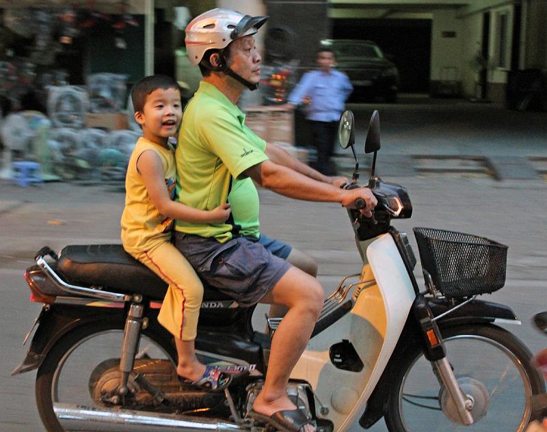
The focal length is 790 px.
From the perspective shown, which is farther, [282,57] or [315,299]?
[282,57]

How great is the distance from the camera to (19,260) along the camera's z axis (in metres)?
6.60

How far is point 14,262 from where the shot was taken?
21.5ft

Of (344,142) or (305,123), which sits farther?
(305,123)

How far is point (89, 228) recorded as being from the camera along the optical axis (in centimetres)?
755

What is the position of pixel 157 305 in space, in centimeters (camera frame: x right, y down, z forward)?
(-47, 36, 321)

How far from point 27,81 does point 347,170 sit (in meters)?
4.37

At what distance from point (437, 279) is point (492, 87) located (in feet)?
64.9

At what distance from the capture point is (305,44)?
10547mm

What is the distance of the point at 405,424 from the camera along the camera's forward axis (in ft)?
11.0

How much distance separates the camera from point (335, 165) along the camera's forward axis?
34.1 ft

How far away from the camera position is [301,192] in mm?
2990

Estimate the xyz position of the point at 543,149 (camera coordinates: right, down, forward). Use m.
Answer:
(4.04, -1.00, 11.89)

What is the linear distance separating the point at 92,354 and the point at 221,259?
0.72m

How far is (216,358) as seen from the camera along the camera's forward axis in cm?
325

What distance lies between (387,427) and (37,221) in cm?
529

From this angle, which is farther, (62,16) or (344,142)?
(62,16)

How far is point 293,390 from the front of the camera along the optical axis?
129 inches

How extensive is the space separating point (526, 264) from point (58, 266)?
4508mm

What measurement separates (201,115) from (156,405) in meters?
1.22

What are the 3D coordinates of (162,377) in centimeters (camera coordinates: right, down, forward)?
(-46, 68, 332)
